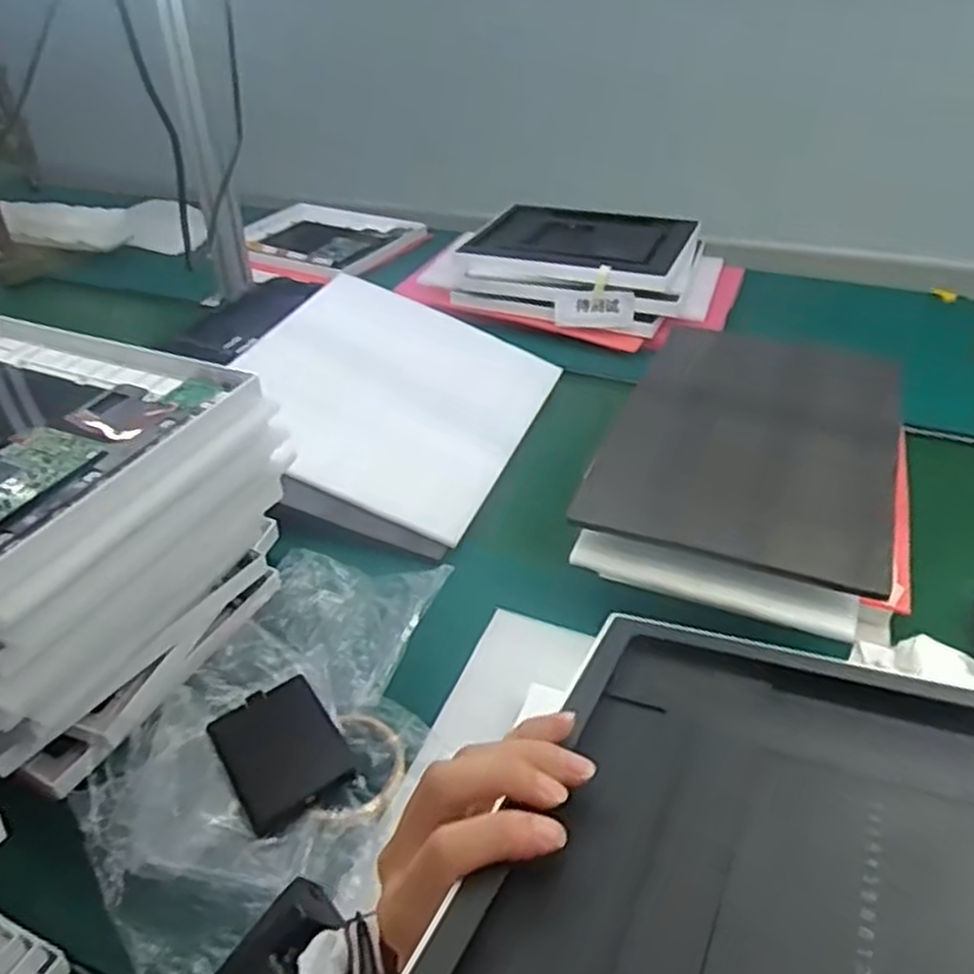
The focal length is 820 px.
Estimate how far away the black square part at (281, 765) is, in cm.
61.2
